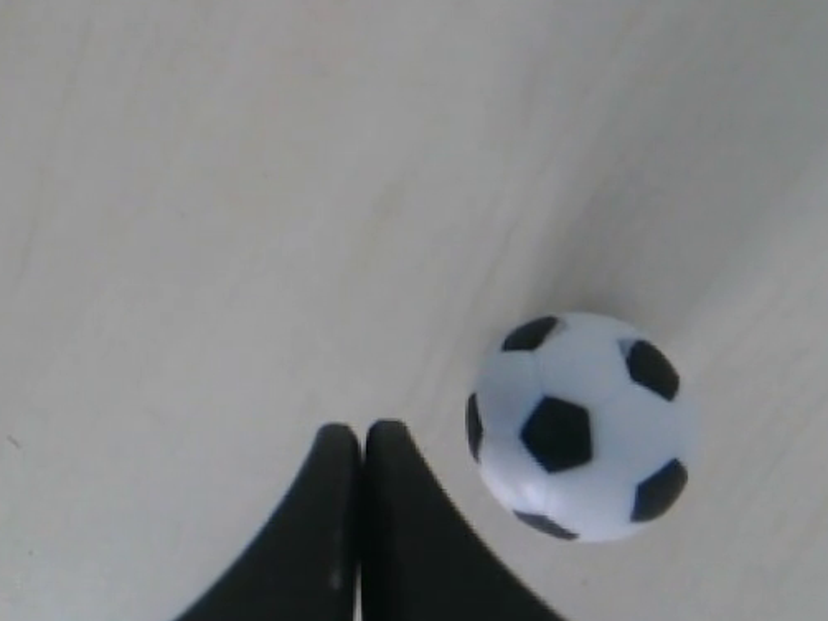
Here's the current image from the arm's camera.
In the eye-in-hand camera, how far vertically is the soccer ball at column 578, row 407 from the gripper's approach line, in millimeters? Positive means up.
+13
Which way, and how far, should the hand shift sideways to be centered on the soccer ball at column 578, row 407, in millimeters? Positive means left.
-30
